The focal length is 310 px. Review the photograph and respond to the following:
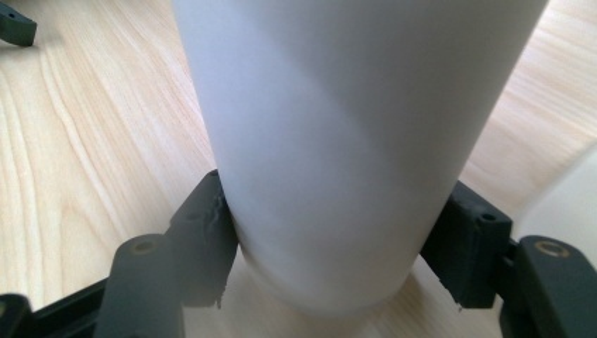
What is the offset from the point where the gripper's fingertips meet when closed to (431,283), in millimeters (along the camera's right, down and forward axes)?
(42, 37, 3)

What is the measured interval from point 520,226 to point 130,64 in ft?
0.811

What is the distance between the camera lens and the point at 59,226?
0.441 ft

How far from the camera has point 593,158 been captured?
0.466 feet

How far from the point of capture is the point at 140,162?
15.9 centimetres

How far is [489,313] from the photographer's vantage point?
0.353ft

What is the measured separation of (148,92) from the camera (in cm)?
19.7

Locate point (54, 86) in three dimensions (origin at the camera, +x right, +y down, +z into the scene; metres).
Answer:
(-0.157, -0.053, 0.195)

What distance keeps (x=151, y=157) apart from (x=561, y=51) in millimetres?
259

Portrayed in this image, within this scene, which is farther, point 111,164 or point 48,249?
point 111,164

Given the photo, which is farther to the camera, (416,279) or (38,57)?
(38,57)

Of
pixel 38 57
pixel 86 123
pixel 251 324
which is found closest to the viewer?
pixel 251 324

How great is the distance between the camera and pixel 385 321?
4.25 inches

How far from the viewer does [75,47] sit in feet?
0.738

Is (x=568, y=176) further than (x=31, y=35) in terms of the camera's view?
No

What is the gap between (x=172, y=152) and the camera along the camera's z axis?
0.163 metres

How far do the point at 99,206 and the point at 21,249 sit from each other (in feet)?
0.104

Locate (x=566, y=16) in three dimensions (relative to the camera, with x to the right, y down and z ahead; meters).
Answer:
(0.195, -0.111, 0.221)

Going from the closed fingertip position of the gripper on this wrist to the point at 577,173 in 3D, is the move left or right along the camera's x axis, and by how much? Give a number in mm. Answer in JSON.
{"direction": "right", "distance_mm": 117}

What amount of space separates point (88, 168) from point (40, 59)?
0.393 ft

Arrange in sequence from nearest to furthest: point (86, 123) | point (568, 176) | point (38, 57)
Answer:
1. point (568, 176)
2. point (86, 123)
3. point (38, 57)

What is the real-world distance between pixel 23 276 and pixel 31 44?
0.589 ft

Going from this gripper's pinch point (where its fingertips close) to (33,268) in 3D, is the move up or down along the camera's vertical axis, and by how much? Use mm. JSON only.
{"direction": "down", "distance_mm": 34}

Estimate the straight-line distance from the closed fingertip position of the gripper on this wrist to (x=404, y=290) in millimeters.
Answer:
51

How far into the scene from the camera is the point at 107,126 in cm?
17.6

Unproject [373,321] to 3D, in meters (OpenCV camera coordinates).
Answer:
(0.026, 0.053, 0.106)

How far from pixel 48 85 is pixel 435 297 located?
0.816ft
